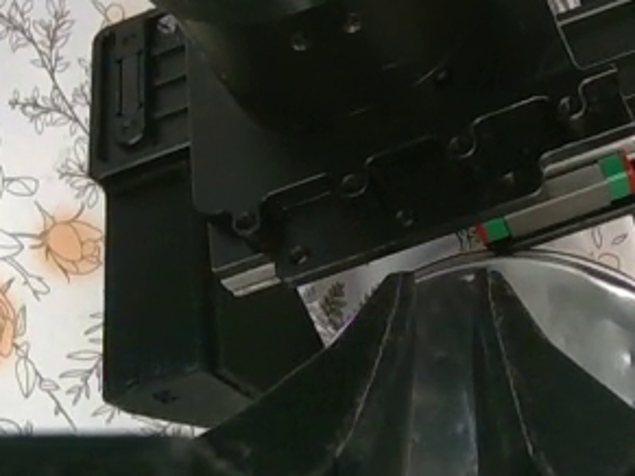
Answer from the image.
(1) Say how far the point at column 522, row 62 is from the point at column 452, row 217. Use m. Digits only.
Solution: 0.031
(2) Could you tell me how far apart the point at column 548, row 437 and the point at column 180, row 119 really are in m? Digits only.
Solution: 0.143
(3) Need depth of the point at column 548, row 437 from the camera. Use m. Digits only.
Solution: 0.077
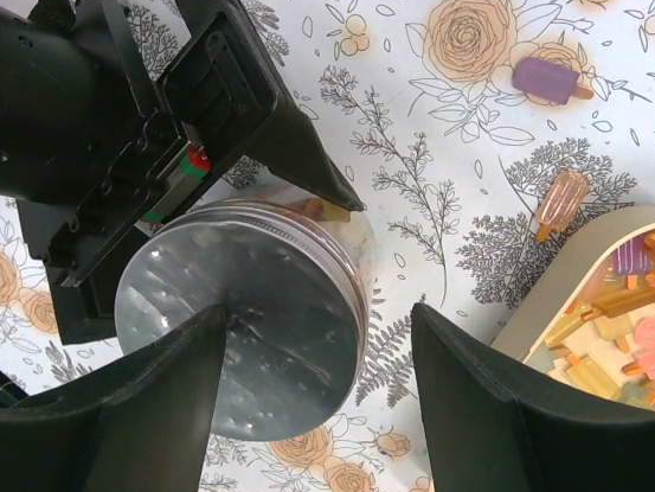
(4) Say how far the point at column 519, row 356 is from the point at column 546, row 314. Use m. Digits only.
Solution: 0.021
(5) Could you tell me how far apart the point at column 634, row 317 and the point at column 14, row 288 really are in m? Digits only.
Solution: 0.346
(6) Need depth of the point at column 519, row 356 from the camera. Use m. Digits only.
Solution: 0.202
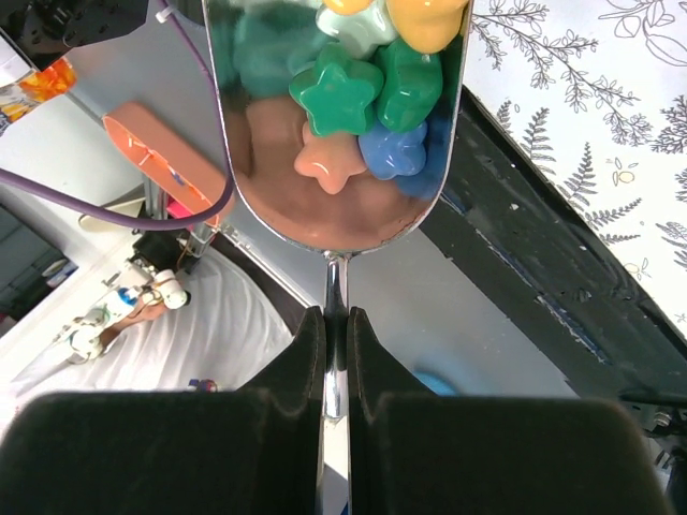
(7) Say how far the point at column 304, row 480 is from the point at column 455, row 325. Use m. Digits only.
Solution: 0.437
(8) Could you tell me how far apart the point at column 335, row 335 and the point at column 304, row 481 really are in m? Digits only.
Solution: 0.065
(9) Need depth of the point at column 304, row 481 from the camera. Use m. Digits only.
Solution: 0.061
